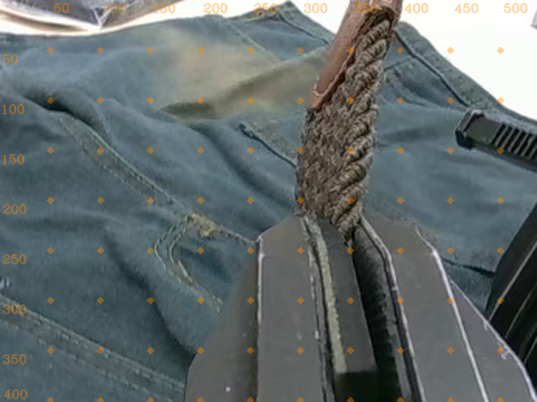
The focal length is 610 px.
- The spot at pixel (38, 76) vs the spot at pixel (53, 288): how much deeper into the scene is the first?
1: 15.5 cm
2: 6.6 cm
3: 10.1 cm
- 1
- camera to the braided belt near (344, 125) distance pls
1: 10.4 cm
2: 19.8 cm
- 1
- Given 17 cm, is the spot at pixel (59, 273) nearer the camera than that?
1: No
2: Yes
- 1
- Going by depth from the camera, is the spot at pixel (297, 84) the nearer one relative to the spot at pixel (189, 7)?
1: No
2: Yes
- 2
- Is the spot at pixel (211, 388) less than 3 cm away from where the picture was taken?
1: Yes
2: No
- 2
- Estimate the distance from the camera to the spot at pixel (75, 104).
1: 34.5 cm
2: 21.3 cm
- 1
